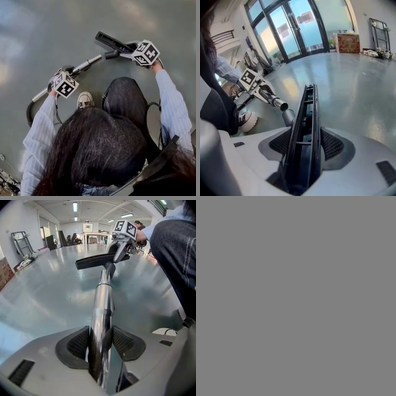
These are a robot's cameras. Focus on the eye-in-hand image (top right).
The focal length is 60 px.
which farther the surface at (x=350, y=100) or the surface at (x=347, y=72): the surface at (x=347, y=72)
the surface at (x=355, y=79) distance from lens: 220 mm
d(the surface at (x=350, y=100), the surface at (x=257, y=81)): 408 mm
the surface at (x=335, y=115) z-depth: 153 mm
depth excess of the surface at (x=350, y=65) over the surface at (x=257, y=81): 99 mm
